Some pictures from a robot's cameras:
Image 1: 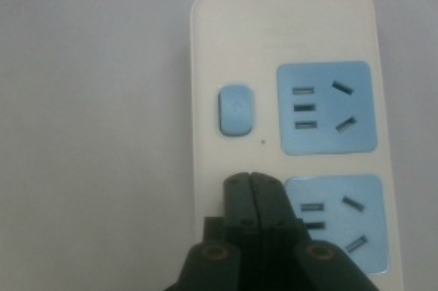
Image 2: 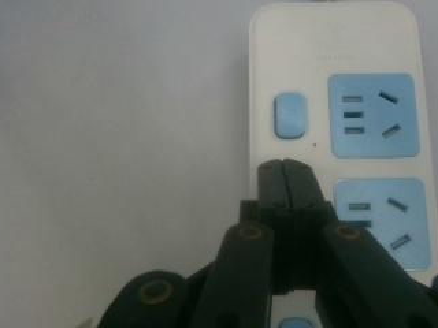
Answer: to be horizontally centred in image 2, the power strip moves left.
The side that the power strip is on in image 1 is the right.
